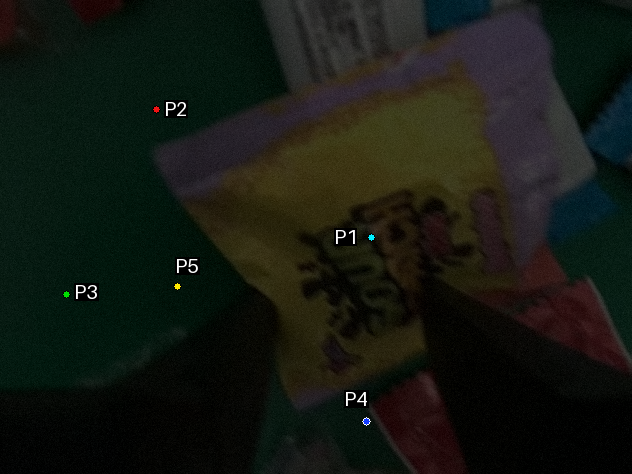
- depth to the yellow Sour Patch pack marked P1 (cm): 9.1
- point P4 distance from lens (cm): 11.7
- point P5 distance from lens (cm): 10.4
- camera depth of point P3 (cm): 10.1
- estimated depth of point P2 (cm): 9.6
